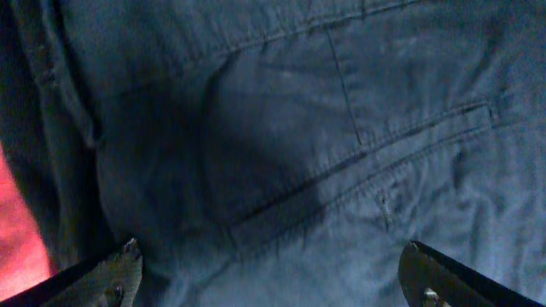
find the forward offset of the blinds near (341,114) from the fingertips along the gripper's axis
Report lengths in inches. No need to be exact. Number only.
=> not in view
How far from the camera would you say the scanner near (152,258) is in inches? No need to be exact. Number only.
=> scanner not visible
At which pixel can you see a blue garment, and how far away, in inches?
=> (342,128), 5in
